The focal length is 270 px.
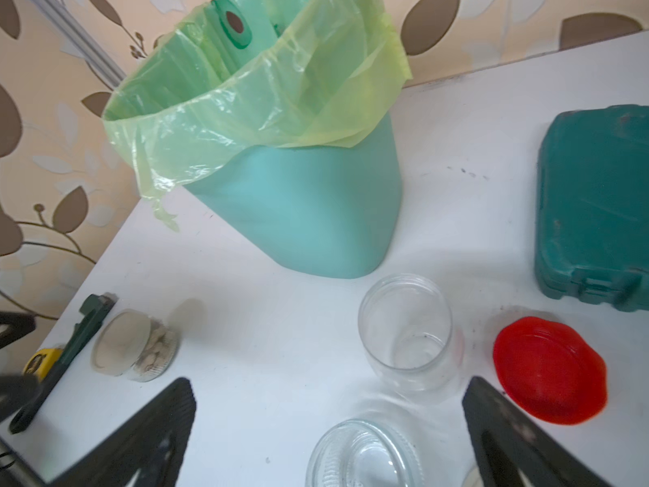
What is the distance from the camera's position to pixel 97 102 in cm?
69.9

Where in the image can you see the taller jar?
(405,333)

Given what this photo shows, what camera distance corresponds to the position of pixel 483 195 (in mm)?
341

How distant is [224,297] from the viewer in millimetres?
432

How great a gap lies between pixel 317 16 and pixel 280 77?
0.042 m

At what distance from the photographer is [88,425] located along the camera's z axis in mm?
413

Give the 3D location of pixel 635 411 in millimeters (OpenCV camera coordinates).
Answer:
(233, 117, 206)

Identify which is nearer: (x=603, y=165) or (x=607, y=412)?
(x=607, y=412)

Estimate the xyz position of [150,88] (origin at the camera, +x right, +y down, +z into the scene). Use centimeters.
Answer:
(-17.2, -14.2, 26.6)

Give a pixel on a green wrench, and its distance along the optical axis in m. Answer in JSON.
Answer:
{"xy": [71, 350], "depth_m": 0.496}

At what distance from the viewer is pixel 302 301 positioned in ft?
1.215

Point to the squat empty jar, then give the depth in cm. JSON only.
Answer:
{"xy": [363, 455], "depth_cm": 26.0}

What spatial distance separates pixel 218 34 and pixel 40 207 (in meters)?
0.618

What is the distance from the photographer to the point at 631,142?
9.88 inches

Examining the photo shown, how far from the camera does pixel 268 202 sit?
22.4 cm

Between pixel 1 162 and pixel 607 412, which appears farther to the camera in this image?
pixel 1 162

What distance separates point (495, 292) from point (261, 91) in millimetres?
280

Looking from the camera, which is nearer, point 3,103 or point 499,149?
point 499,149

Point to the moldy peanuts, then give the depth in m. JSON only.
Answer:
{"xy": [156, 350], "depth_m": 0.391}

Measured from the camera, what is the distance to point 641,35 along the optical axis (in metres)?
0.369

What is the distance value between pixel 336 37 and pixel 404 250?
242 millimetres
